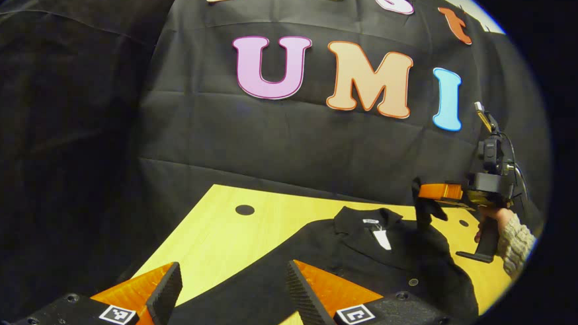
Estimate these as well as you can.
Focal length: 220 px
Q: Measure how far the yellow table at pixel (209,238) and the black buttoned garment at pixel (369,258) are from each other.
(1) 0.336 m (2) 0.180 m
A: 1
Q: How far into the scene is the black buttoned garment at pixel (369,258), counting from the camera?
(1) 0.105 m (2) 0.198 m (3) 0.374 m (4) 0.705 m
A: 3
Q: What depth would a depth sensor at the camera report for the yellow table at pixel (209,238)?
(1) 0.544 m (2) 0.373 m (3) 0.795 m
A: 2
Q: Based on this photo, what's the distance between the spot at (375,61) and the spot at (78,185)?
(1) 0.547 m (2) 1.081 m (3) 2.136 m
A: 2
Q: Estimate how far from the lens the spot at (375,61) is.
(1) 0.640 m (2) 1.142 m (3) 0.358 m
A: 1
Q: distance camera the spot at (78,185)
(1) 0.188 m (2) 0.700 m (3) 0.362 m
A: 3
